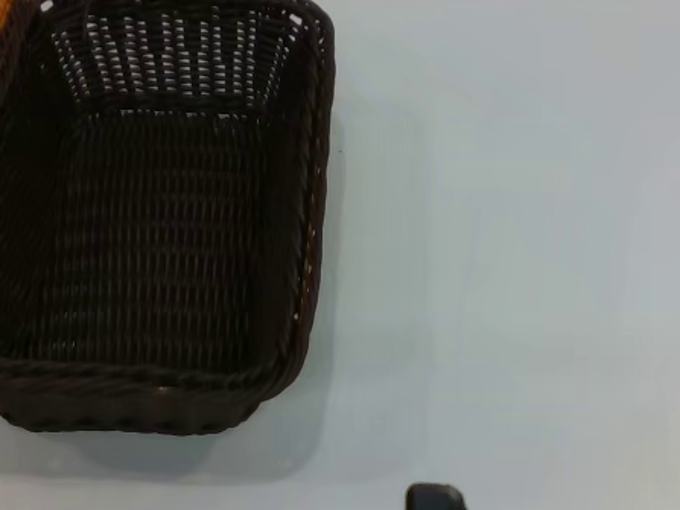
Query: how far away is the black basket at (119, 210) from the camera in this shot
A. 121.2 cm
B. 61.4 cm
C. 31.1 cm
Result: B. 61.4 cm
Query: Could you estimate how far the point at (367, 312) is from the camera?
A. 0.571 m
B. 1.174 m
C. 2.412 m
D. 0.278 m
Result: A. 0.571 m
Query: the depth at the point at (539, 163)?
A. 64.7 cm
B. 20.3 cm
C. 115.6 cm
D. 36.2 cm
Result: A. 64.7 cm
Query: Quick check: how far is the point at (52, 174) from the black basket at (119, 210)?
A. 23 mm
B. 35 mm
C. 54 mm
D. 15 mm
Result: C. 54 mm
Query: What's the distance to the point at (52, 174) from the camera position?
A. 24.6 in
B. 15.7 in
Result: A. 24.6 in
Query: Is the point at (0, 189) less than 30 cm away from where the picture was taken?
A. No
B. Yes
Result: A. No
